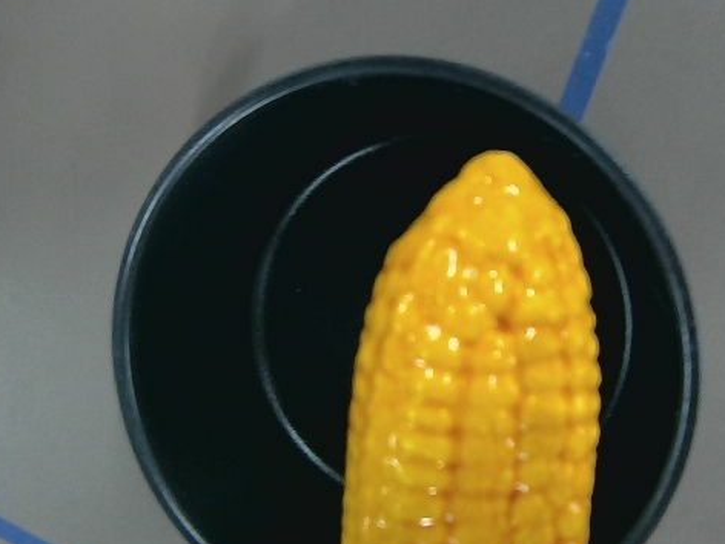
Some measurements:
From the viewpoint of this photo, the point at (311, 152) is 10.6 inches away.
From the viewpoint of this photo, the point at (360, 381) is 5.6 inches away.
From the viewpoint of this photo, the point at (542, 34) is 10.6 inches away.
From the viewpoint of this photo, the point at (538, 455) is 5.3 inches away.
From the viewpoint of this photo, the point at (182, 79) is 12.3 inches away.
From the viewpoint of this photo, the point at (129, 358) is 9.1 inches away.
